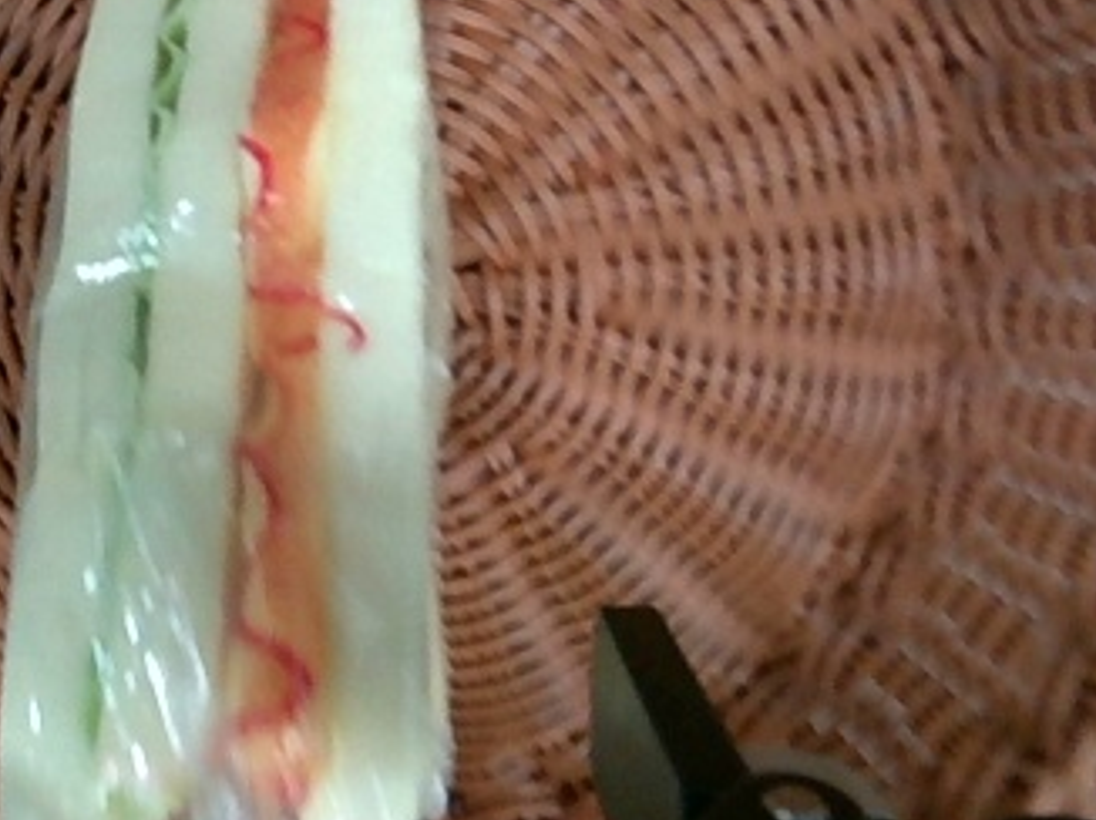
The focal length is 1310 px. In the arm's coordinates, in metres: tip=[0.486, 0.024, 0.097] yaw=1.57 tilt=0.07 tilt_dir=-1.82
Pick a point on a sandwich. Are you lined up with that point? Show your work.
Sandwich: pixel (233, 415)
Going straight down, the gripper lands at: (272, 650)
Error right in the picture: about -0.004 m
Error up in the picture: about 0.031 m
Picture right, in the arm's axes = (cos(yaw), sin(yaw)) = (cos(1.57), sin(1.57)) = (0.001, 1.000)
Picture up, in the arm's axes = (-sin(yaw), cos(yaw)) = (-1.000, 0.001)
Move = error right * picture right + error up * picture up = -0.004 * (0.001, 1.000) + 0.031 * (-1.000, 0.001) = (-0.031, -0.004) m
Goal = tip + move = (0.486, 0.024) + (-0.031, -0.004) = (0.455, 0.020) m
Distance to move = sqrt((-0.031)^2 + (-0.004)^2) = 0.031 m
Lined up (within 0.02 m)? 0.031 >= 0.02, so no
